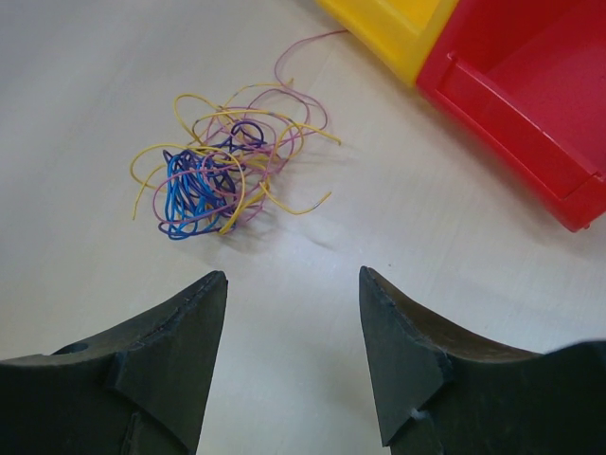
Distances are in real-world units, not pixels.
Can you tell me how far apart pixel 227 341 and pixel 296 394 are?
56mm

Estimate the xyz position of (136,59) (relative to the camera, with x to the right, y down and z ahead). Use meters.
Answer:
(-0.162, -0.165, 0.358)

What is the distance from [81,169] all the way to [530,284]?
1.170 ft

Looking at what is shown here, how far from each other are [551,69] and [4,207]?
0.457 metres

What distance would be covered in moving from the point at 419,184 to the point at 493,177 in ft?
0.140

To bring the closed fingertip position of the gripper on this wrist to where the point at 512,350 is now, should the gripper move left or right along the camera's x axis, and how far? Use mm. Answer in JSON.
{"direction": "right", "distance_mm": 45}

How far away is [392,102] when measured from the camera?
0.854ft

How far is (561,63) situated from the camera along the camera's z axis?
0.751 feet

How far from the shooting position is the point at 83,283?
11.39 inches

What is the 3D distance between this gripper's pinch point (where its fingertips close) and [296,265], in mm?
93

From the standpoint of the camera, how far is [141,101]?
1.104 ft

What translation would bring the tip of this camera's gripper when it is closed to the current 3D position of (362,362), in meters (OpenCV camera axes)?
(0.038, 0.056, 0.062)

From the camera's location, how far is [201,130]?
30.4 cm

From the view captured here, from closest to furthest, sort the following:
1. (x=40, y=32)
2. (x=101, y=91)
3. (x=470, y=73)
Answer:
(x=470, y=73) → (x=101, y=91) → (x=40, y=32)

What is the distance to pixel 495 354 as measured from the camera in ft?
0.214

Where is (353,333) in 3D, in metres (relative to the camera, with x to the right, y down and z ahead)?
(0.028, 0.060, 0.218)

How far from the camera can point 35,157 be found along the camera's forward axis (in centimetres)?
35.6

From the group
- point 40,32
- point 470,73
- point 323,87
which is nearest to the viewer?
point 470,73

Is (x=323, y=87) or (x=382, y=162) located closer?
(x=382, y=162)

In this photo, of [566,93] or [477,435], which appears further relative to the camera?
[566,93]

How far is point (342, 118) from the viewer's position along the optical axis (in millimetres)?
268

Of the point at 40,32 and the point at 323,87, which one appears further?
the point at 40,32

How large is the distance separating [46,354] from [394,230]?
0.888ft

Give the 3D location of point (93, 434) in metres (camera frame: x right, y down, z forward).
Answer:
(-0.035, 0.034, 0.061)

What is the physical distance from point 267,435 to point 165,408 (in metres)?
0.151

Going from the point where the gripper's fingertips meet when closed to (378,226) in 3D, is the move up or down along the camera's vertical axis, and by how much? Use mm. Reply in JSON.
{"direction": "up", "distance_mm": 22}

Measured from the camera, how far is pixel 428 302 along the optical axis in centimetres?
21.1
